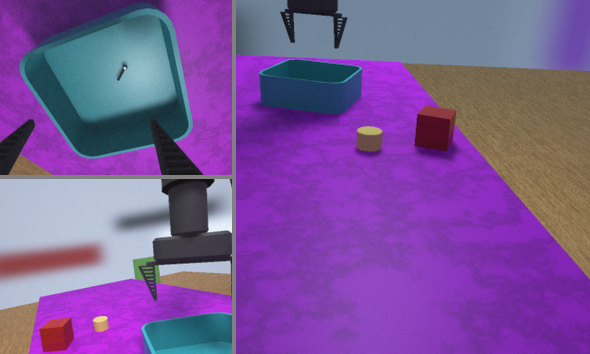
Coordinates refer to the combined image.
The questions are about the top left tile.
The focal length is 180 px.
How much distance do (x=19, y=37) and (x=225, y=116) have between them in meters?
0.338

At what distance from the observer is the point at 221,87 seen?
0.867ft

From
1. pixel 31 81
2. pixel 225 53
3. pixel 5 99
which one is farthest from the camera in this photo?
pixel 5 99

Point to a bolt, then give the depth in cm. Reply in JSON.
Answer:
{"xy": [122, 71], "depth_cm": 24.9}

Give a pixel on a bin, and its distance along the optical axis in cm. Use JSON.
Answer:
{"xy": [94, 87], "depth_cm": 27.2}

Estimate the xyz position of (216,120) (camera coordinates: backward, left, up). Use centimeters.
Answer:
(-29.7, -17.0, -5.6)

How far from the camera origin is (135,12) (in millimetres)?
163

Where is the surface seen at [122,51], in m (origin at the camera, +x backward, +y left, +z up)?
(-0.241, -0.008, 0.048)

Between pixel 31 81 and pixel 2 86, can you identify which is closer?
pixel 31 81

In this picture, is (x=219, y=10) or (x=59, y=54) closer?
(x=219, y=10)

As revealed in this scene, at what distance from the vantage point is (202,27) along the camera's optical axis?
0.223m

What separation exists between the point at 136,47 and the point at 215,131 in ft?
0.691

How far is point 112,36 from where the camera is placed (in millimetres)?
231

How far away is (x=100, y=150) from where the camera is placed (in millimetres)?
273

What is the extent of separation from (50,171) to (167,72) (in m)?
0.331

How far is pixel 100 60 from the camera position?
0.248 metres

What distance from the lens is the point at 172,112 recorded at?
283 millimetres

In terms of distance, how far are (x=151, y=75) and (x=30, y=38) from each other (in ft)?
0.578

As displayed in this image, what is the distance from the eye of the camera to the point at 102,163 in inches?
14.50
